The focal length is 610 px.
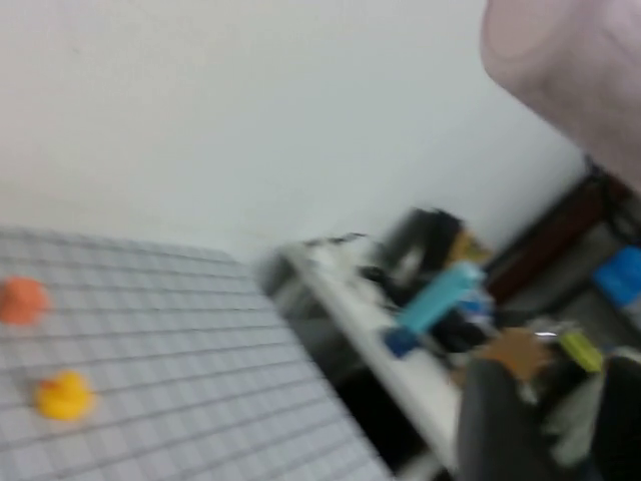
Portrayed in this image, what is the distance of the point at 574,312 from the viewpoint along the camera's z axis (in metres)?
2.354

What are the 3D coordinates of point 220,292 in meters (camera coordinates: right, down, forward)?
(-0.163, 0.074, 0.977)

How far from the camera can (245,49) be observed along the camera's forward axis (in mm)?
728

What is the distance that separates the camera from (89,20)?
23.15 inches

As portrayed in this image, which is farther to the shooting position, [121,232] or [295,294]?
[295,294]

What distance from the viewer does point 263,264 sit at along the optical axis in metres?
1.154

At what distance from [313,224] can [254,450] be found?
1.639 feet

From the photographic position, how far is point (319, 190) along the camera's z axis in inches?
42.29

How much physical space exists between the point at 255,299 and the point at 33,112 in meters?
0.503

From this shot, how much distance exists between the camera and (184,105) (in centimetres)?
74.3

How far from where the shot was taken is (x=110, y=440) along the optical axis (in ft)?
2.023

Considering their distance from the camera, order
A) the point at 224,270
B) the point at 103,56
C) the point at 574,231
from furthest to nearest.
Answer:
the point at 574,231, the point at 224,270, the point at 103,56

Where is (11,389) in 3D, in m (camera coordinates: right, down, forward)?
(-0.294, 0.135, 0.581)

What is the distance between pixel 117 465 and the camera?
0.600 m

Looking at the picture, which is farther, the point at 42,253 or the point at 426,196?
the point at 426,196

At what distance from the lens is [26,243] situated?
0.753 metres

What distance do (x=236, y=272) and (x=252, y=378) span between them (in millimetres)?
256

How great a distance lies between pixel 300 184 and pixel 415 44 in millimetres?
287

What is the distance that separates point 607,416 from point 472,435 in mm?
36

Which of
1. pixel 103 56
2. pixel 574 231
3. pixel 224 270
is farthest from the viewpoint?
pixel 574 231

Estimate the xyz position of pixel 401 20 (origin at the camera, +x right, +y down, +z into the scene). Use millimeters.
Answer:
(109, -314, 852)

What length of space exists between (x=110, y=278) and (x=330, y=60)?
41.5cm
